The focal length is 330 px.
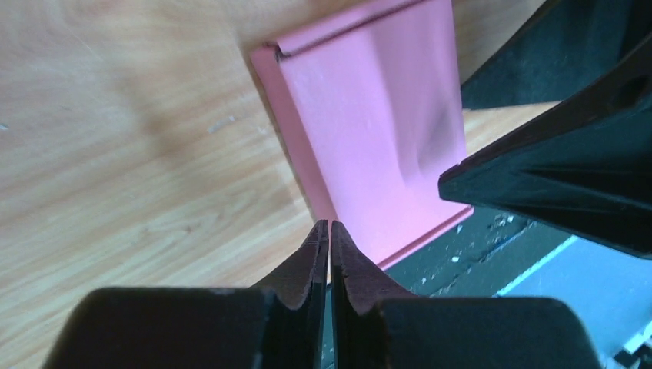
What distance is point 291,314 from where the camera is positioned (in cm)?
4.3

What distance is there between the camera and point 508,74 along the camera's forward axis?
17.0 centimetres

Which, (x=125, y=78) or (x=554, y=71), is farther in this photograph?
(x=554, y=71)

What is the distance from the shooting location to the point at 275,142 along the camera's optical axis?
0.157 meters

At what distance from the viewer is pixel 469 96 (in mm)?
186

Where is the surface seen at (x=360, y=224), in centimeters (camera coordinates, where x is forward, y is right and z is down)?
(16.5, 1.4, 1.8)

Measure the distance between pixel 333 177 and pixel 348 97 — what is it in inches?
1.38

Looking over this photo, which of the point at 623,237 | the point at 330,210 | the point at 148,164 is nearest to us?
the point at 623,237

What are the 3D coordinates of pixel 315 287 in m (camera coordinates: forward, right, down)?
(0.079, -0.004, 0.024)

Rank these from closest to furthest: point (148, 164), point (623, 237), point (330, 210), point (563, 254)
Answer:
point (623, 237) < point (148, 164) < point (330, 210) < point (563, 254)

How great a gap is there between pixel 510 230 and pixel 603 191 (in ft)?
0.579

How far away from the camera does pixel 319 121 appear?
0.134m

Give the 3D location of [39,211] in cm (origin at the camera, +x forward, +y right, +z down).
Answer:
(12.6, -11.2, 0.9)

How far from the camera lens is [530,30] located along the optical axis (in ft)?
0.498

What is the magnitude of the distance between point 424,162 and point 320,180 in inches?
2.24

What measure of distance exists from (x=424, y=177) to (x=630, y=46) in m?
0.105

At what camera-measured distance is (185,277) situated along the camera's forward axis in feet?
0.537

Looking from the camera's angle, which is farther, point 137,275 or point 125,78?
point 137,275

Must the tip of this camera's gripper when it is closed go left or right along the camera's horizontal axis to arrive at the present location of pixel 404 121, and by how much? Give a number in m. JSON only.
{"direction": "right", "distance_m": 0.035}

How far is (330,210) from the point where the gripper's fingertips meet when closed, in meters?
0.012

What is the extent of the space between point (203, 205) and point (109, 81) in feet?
0.202

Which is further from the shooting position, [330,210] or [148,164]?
[330,210]

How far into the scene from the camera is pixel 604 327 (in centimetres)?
48.3

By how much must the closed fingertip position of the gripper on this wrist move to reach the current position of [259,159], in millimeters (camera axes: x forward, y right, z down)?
(7, -33, -31)

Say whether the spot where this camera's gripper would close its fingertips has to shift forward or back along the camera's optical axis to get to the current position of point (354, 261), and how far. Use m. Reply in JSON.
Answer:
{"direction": "back", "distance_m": 0.052}

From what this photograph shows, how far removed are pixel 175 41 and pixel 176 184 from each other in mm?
58

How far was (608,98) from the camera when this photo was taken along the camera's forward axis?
0.089 m
